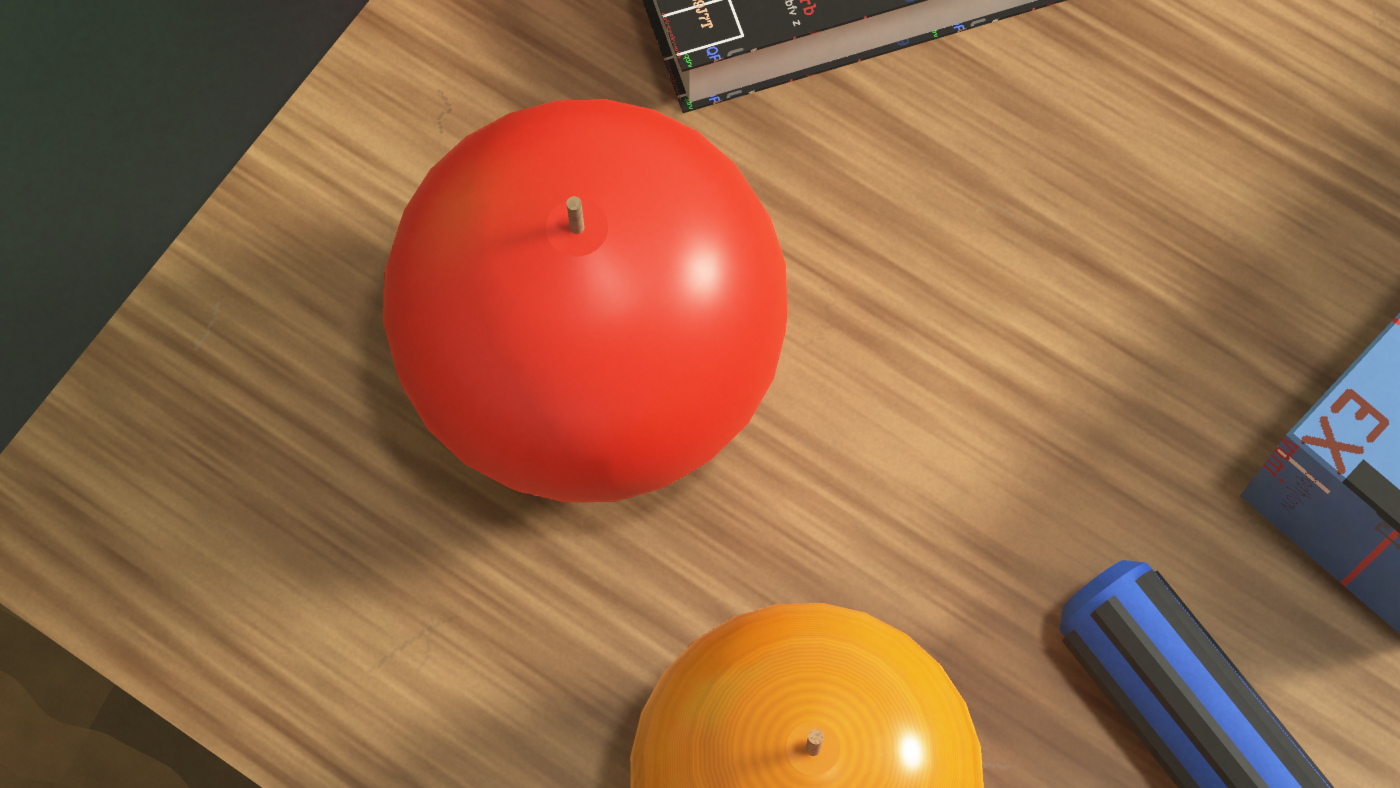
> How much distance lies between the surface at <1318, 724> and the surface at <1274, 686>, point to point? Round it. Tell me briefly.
Looks like 1 cm.
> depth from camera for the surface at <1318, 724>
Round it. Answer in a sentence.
The surface at <1318, 724> sits about 44 cm away.
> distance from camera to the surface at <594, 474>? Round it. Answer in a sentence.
It's 41 cm away.
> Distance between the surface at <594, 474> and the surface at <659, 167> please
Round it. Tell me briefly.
About 6 cm apart.
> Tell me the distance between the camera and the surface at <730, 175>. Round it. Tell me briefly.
42 cm.
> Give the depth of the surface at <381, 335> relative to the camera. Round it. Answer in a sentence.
It's 46 cm away.
